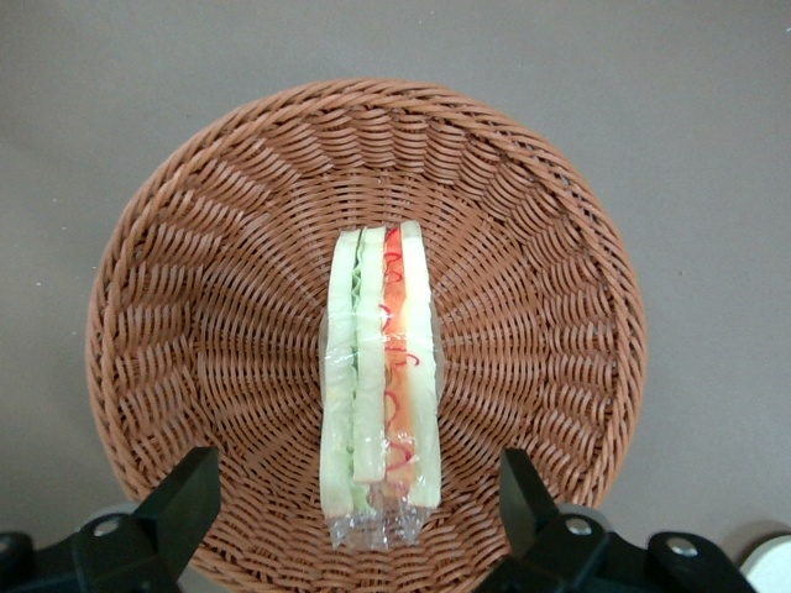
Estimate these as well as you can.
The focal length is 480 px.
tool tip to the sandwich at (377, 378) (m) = 0.046
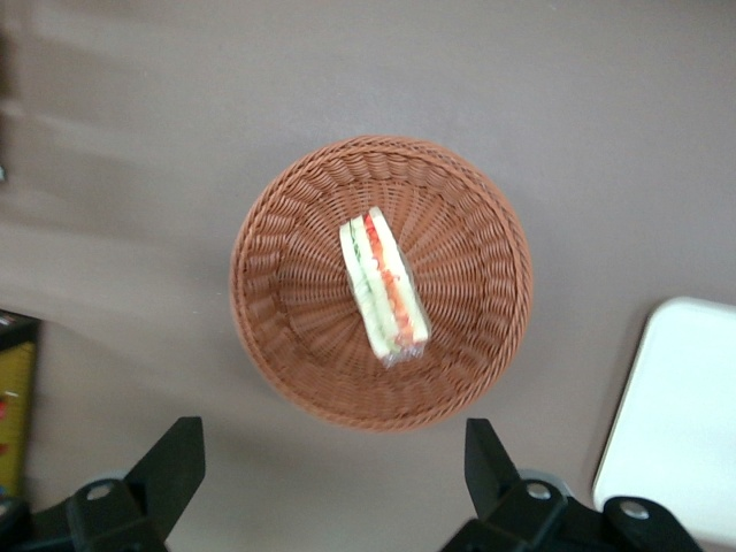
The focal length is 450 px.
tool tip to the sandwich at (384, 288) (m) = 0.232
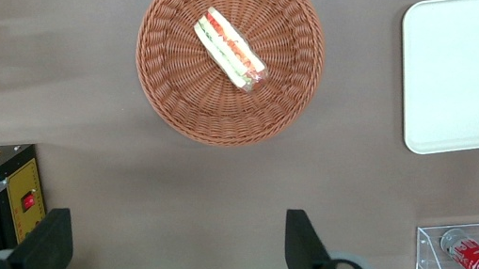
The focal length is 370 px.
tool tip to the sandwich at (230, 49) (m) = 0.389
